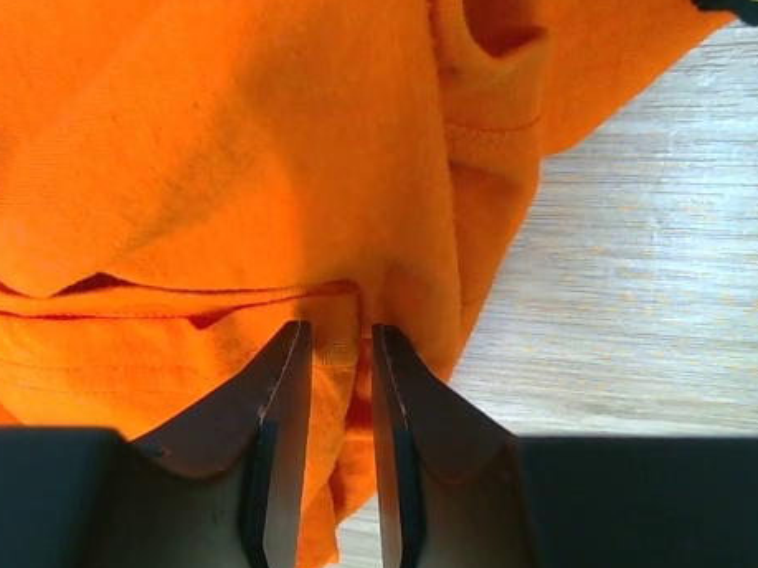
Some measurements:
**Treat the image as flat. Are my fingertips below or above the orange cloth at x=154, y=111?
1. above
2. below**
2. below

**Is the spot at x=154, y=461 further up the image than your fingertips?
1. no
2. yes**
1. no

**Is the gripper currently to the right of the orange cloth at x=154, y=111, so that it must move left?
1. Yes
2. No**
1. Yes

